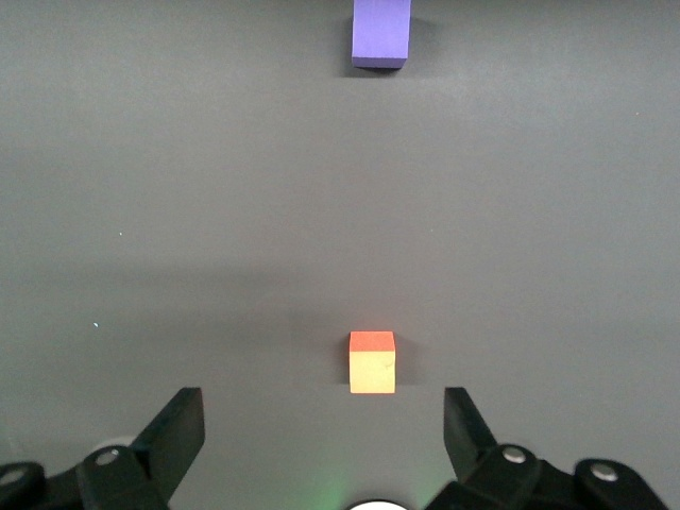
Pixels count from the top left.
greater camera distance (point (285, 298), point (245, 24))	point (285, 298)
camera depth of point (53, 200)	564 mm
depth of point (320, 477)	658 mm
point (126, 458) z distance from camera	108 mm
